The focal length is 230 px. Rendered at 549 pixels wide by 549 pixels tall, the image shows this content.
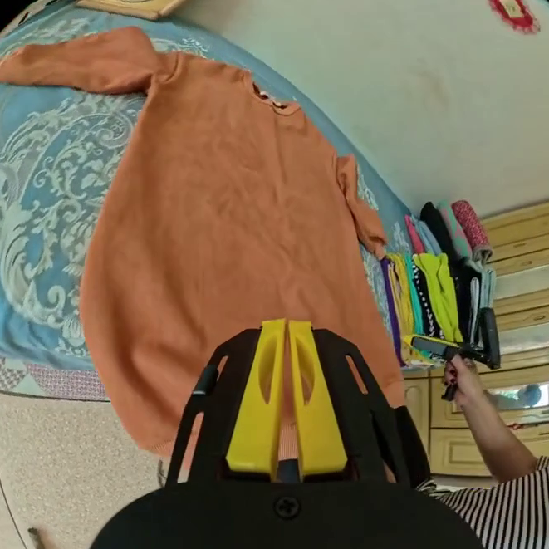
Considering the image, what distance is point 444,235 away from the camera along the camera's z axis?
122.7 cm

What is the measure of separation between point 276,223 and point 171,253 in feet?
0.760

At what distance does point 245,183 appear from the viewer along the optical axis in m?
0.451

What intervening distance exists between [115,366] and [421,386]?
1.995 m

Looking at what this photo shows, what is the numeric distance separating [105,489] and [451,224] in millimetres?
2122

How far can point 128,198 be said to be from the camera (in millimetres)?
273

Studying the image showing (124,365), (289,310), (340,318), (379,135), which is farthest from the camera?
(379,135)

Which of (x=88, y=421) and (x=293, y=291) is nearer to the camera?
(x=293, y=291)

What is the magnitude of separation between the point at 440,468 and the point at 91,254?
7.736 feet

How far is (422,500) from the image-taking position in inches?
1.25

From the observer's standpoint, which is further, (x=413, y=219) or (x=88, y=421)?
(x=413, y=219)

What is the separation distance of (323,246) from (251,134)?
12.68 inches

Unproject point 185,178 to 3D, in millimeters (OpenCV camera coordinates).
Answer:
(-143, -162, 361)

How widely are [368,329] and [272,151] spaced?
0.518 metres

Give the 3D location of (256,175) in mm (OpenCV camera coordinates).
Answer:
(-39, -210, 482)

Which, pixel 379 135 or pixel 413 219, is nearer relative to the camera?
pixel 379 135

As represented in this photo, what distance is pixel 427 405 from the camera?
1.378 m

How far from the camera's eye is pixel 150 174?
0.314 meters

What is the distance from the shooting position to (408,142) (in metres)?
1.079

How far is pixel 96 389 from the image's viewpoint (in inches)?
23.16

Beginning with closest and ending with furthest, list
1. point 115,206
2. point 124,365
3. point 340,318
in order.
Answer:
1. point 124,365
2. point 115,206
3. point 340,318

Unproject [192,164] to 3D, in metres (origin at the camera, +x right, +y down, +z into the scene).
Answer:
(-0.140, -0.196, 0.379)

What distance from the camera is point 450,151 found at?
3.461 feet
